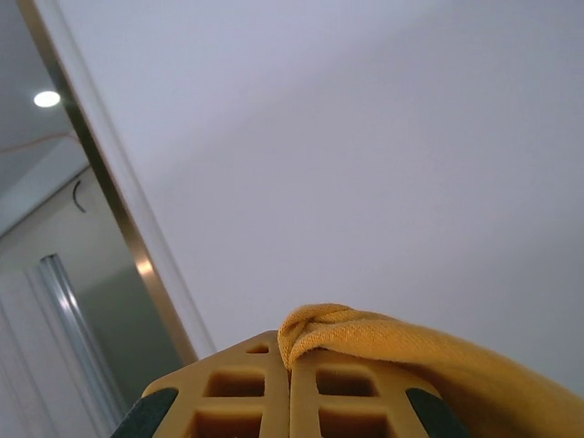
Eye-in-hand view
<question>Looking at this photo, what's the depth of the t-shirt at (365, 333)? Reply in plain English.</question>
<answer>In this image, the depth of the t-shirt at (365, 333) is roughly 2.8 in.</answer>
<question>ok so the surface at (140, 336) and the surface at (318, 377), which one is further away from the camera in this shot
Reply in plain English.</question>
<answer>Of the surface at (140, 336) and the surface at (318, 377), the one farther from the camera is the surface at (140, 336).</answer>
<question>Would you say the surface at (249, 338) lies more than 10 in from where the camera is? Return a boolean.</question>
<answer>true</answer>
<question>Which of the surface at (484, 236) and the surface at (197, 233) is at the front, depth-wise? Reply in plain English.</question>
<answer>Of the surface at (197, 233) and the surface at (484, 236), the one nearer the lens is the surface at (484, 236).</answer>
<question>Depth estimate for the surface at (400, 44), please. Reply in plain English.</question>
<answer>The depth at the surface at (400, 44) is 21.9 in.</answer>
<question>In this picture, how far from the camera is the surface at (94, 391)? Reply in plain English.</question>
<answer>The surface at (94, 391) sits 34.2 in from the camera.</answer>
<question>How far is the surface at (484, 236) to the t-shirt at (365, 333)? Reply in plain English.</question>
<answer>A straight line from the surface at (484, 236) to the t-shirt at (365, 333) would be 22.6 in long.</answer>
